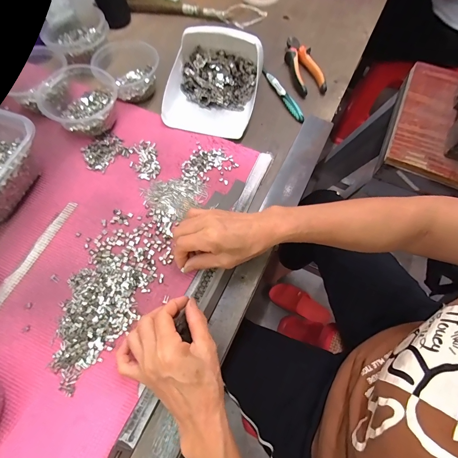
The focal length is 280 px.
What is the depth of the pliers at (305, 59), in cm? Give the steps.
Opposite edges: (287, 39), (307, 93)
Physical size across the line of sight: about 11.2 cm
Apparent size = sqrt((307 - 287)^2 + (93 - 39)^2) = 58 px
Depth = focal length * physical size / apparent size = 280 * 11.2 / 58 = 54.1 cm
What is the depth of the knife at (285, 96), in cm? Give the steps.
Opposite edges: (264, 69), (303, 121)
Physical size across the line of sight: about 12.3 cm
Apparent size = sqrt((303 - 264)^2 + (121 - 69)^2) = 65 px
Depth = focal length * physical size / apparent size = 280 * 12.3 / 65 = 53.0 cm
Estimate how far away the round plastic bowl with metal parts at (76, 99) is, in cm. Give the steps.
Opposite edges: (35, 98), (117, 98)
Physical size across the line of sight: about 13.6 cm
Apparent size = 117 - 35 = 82 px
Depth = focal length * physical size / apparent size = 280 * 13.6 / 82 = 46.4 cm
